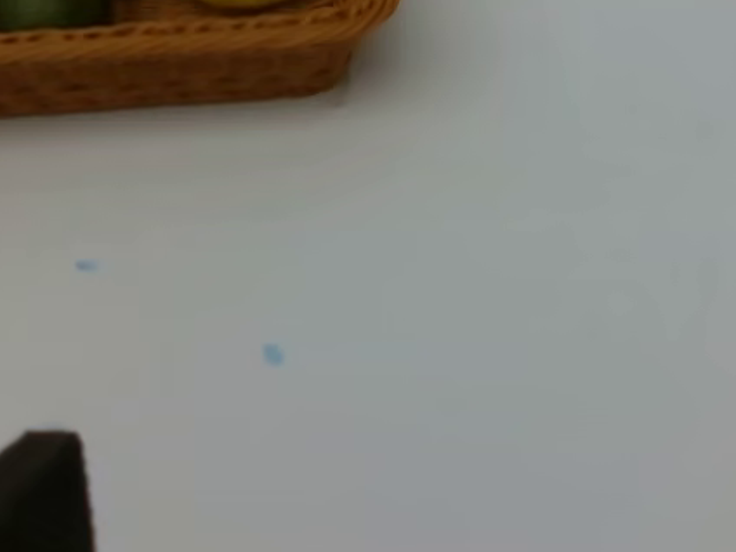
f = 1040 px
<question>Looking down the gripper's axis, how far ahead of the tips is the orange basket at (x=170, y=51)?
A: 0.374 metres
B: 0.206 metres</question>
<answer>A</answer>
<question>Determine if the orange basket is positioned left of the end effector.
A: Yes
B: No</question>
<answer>A</answer>
